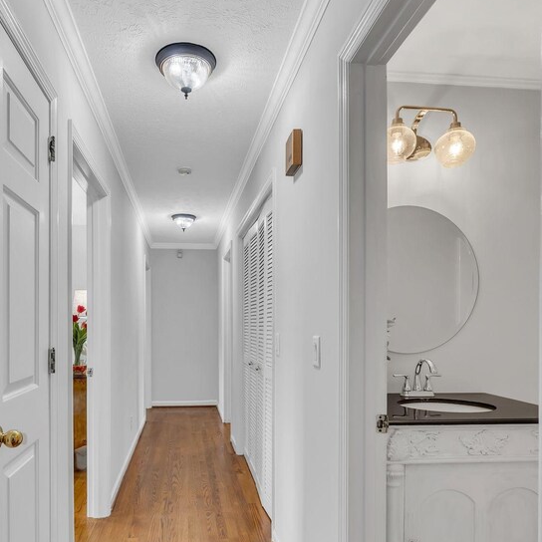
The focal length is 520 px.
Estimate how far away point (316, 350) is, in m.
1.941
